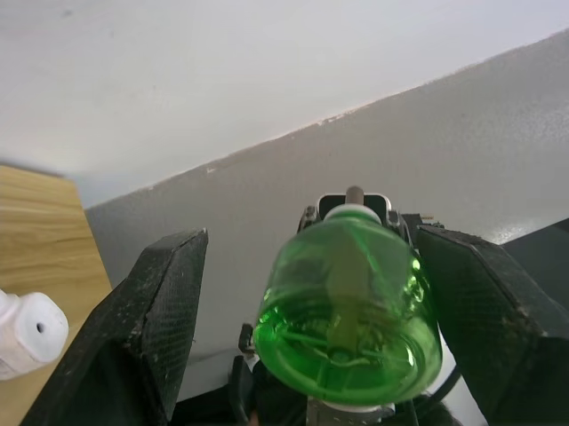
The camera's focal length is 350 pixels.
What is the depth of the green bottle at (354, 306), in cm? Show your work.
Actual size ~ 4.3 cm
Edges: (255, 328), (429, 290)
Size in pixels = sqrt((429 - 255)**2 + (328 - 290)**2) = 178 px
Distance = focal length * actual size / size in pixels = 350 * 4.3 / 178 = 8.5 cm
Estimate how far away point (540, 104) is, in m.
0.70
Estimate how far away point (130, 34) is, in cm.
31.7
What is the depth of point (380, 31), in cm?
44.4
